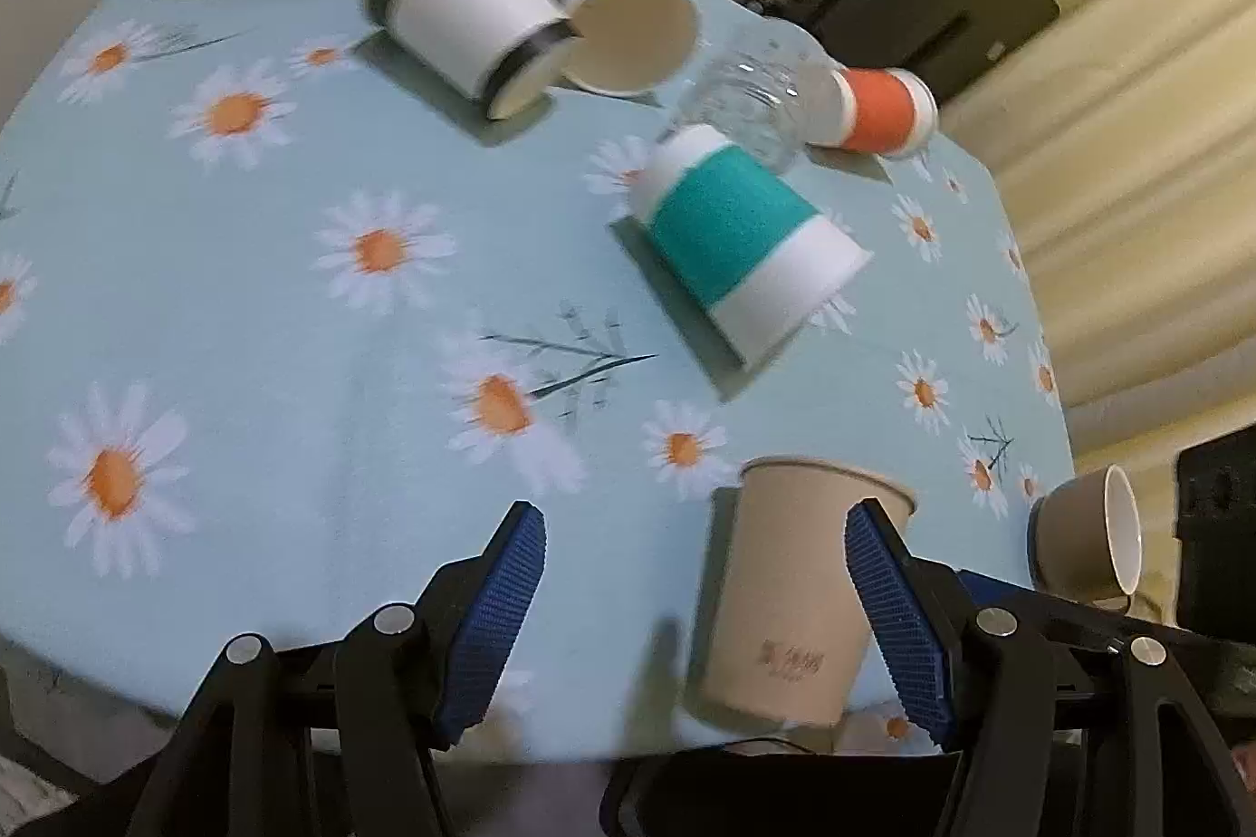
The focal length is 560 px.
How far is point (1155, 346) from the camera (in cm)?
72.9
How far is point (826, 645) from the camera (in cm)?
15.9
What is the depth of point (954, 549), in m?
0.300
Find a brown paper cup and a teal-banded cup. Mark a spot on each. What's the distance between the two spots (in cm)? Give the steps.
Brown paper cup: at (789, 636), depth ≈ 16.0 cm
Teal-banded cup: at (743, 244), depth ≈ 21.0 cm
Gap in the image plane ≈ 13.2 cm
Depth gap = 21.0 − 16.0 = 5.0 cm
Distance = √(gap in the image plane² + depth gap²) = √(13.2² + 5.0²) = 14.1 cm
